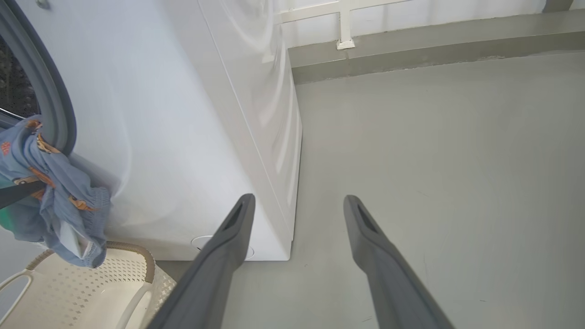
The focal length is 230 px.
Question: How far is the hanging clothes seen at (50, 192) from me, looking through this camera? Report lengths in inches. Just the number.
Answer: 9.9

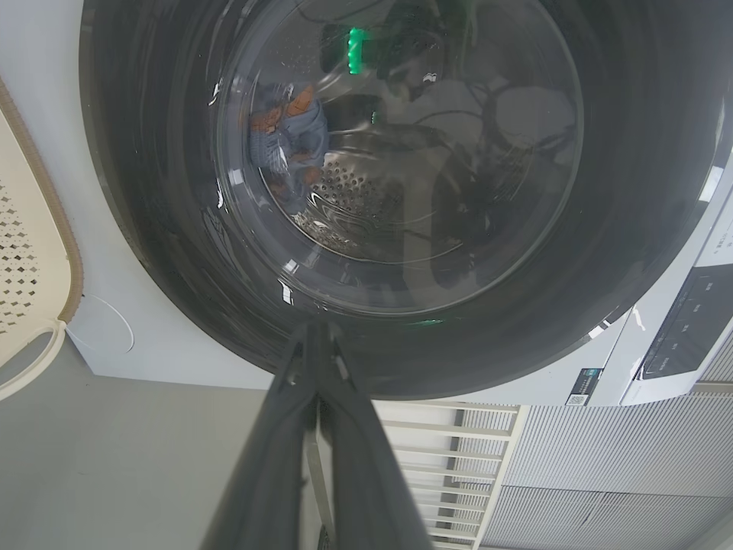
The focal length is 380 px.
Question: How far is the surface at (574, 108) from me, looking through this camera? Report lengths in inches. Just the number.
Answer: 10.6

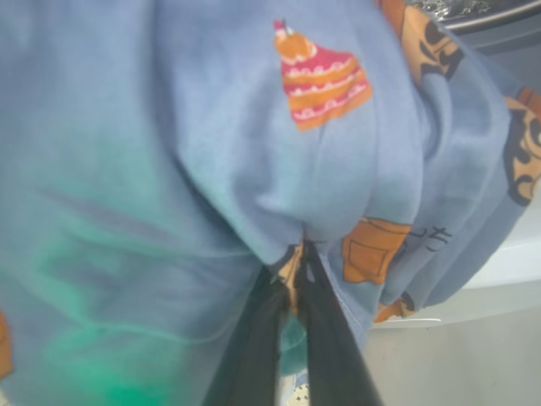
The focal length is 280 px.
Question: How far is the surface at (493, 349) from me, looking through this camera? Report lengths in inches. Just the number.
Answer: 15.0

